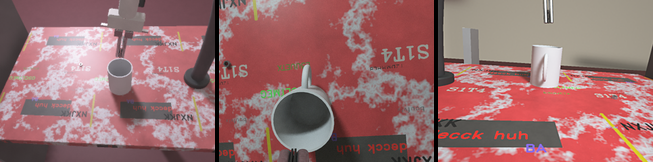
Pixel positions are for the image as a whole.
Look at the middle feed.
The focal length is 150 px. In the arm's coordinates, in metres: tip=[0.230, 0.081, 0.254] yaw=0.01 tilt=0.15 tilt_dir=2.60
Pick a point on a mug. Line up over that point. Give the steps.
Mug: pixel (303, 116)
Going straight down, the gripper lands at: (309, 110)
Gap right in the image ~ -0.012 m
Gap up in the image ~ -0.012 m
Image right, in the arm's axes = (cos(yaw), sin(yaw)) = (cos(0.01), sin(0.01)) = (1.000, 0.010)
Image up, in the arm's axes = (-sin(yaw), cos(yaw)) = (-0.010, 1.000)
Move = gap right * image right + gap up * image up = -0.012 * (1.000, 0.010) + (-0.012) * (-0.010, 1.000) = (-0.012, -0.012) m
New position = tip + move = (0.230, 0.081) + (-0.012, -0.012) = (0.218, 0.069) m
Distance to move = sqrt((-0.012)**2 + (-0.012)**2) = 0.017 m
Lined up before moving (within 0.02 m)? 0.017 < 0.02, so yes
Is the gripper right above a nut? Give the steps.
Nut: pixel (225, 62)
Going straight down, the gripper lands at: (309, 110)
Gap right in the image ~ -0.180 m
Gap up in the image ~ 0.103 m
Image right, in the arm's axes = (cos(yaw), sin(yaw)) = (cos(0.01), sin(0.01)) = (1.000, 0.010)
Image up, in the arm's axes = (-sin(yaw), cos(yaw)) = (-0.010, 1.000)
Move = gap right * image right + gap up * image up = -0.180 * (1.000, 0.010) + 0.103 * (-0.010, 1.000) = (-0.181, 0.101) m
New position = tip + move = (0.230, 0.081) + (-0.181, 0.101) = (0.049, 0.182) m
Distance to move = sqrt((-0.181)**2 + 0.101**2) = 0.207 m
Lined up (within 0.02 m)? 0.207 >= 0.02, so no
